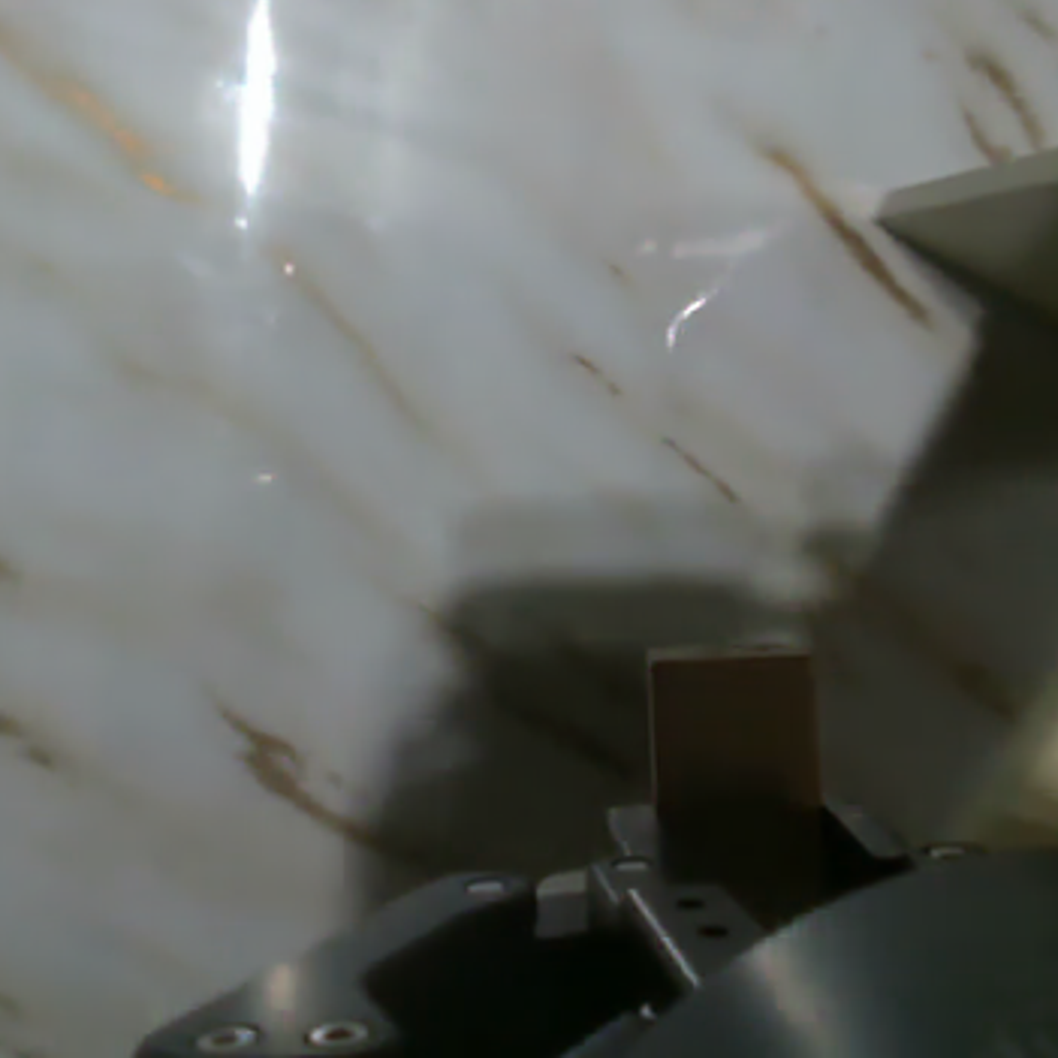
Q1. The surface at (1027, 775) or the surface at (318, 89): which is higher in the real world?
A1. The surface at (1027, 775).

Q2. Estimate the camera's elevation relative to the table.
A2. ~48.0 cm.

